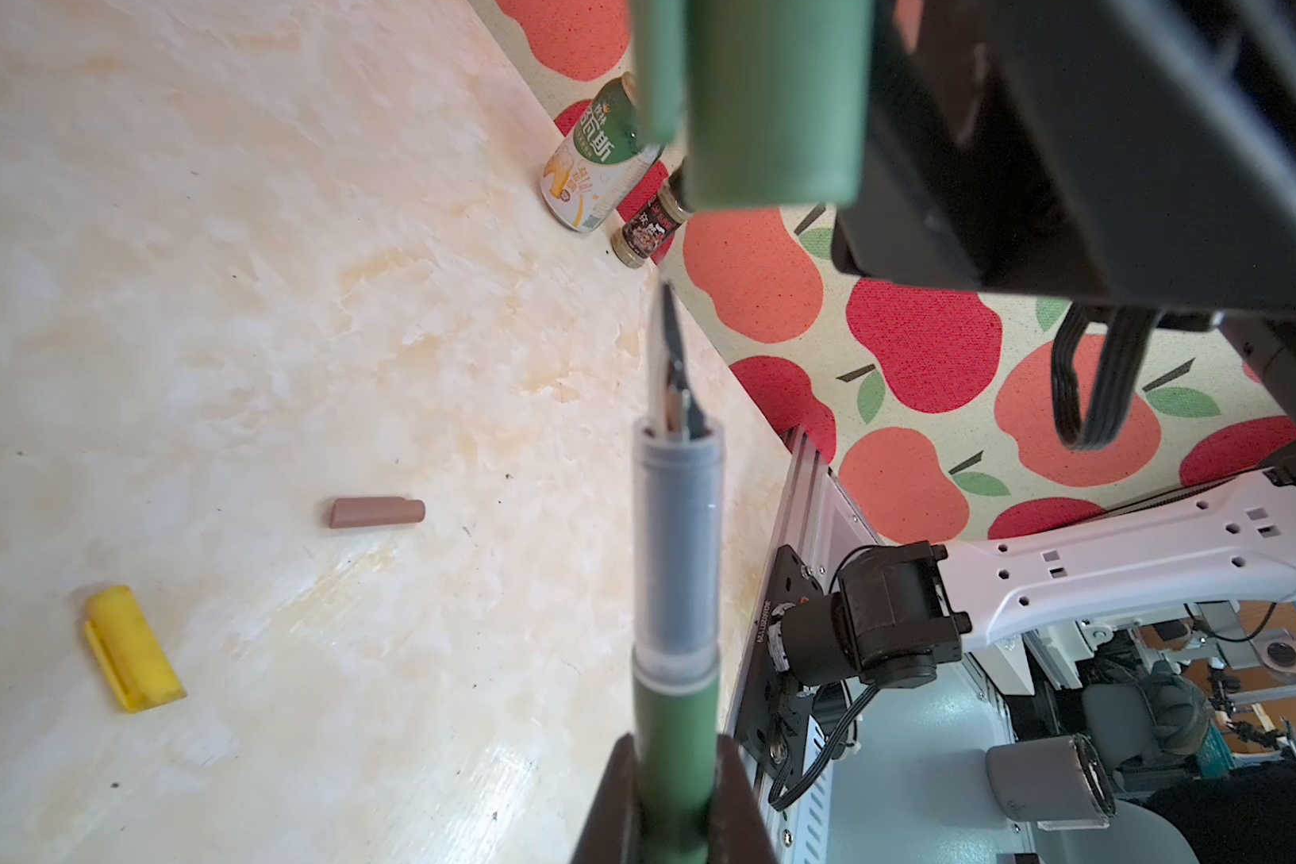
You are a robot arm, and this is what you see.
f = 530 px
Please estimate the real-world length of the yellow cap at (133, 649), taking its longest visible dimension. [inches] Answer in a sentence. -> Taking its longest dimension, the yellow cap at (133, 649) measures about 1.6 in.
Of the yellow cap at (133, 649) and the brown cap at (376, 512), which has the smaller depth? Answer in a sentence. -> Comparing the yellow cap at (133, 649) with the brown cap at (376, 512), the nearer to the camera is the yellow cap.
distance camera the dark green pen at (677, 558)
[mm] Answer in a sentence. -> In camera coordinates, the dark green pen at (677, 558) has a depth of 62 mm.
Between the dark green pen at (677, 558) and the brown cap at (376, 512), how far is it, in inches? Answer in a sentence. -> The real-world distance between the brown cap at (376, 512) and the dark green pen at (677, 558) is approximately 9.4 in.
